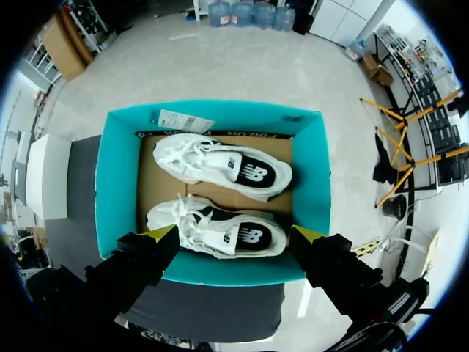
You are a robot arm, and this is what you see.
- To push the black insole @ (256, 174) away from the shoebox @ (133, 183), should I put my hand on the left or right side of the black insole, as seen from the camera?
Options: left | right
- left
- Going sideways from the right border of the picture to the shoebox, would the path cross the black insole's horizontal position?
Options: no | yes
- yes
